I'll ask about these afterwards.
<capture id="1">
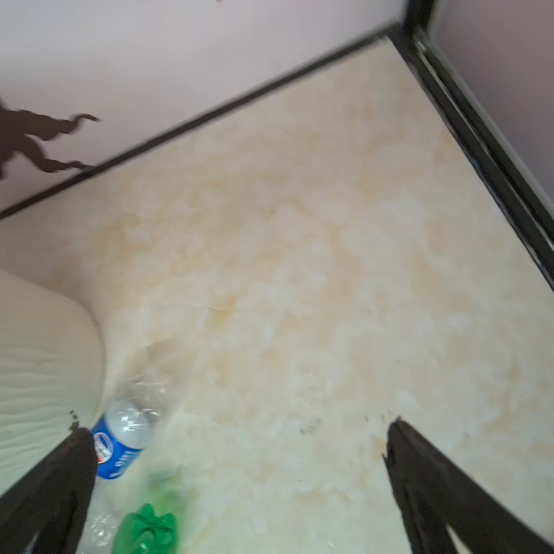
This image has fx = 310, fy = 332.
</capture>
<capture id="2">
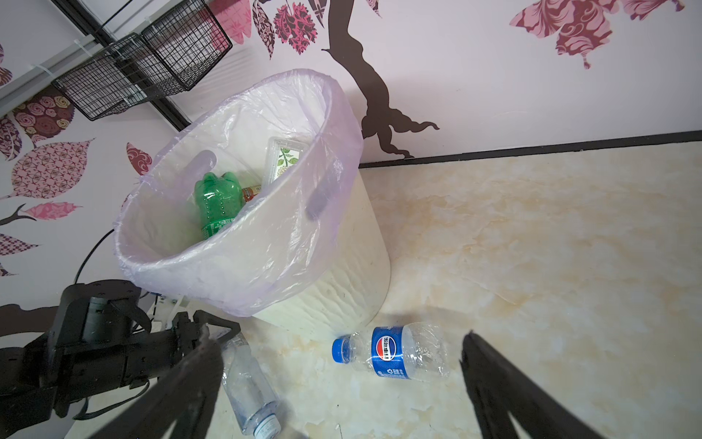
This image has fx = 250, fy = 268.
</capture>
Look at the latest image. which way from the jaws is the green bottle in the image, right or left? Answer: left
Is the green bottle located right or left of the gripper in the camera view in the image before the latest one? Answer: left
